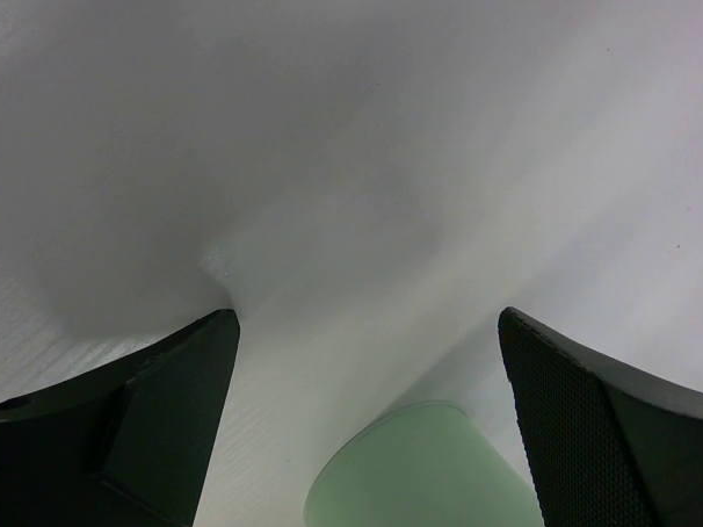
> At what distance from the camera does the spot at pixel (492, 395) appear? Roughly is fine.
The spot at pixel (492, 395) sits about 26 cm away.
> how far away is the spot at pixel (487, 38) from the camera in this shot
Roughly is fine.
Looks like 15 cm.
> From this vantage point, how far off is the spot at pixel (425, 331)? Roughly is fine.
It's roughly 20 cm from the lens.
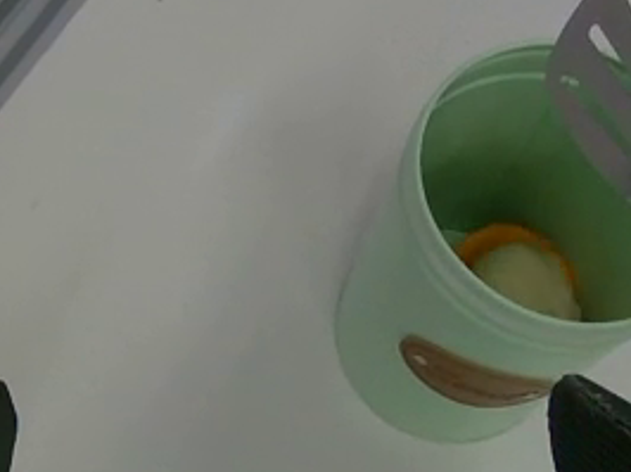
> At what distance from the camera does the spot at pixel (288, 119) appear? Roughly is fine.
The spot at pixel (288, 119) sits about 48 cm away.
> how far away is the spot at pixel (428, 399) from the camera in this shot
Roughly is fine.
Looks like 37 cm.
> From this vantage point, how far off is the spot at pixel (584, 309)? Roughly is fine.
It's roughly 39 cm from the lens.
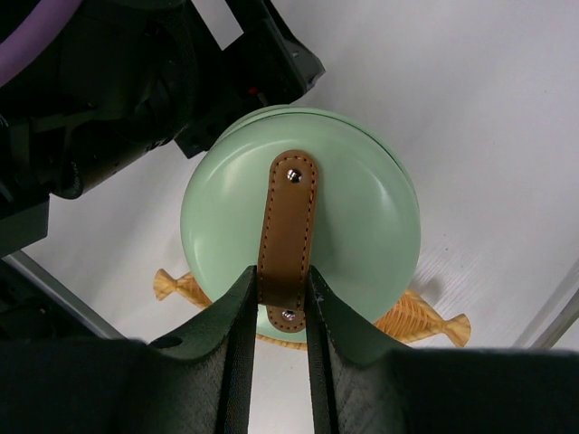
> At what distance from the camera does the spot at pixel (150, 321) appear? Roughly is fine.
The spot at pixel (150, 321) sits about 41 cm away.
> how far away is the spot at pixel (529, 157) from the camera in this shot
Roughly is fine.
Looks like 32 cm.
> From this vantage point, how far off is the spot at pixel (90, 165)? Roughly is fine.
It's roughly 16 cm from the lens.
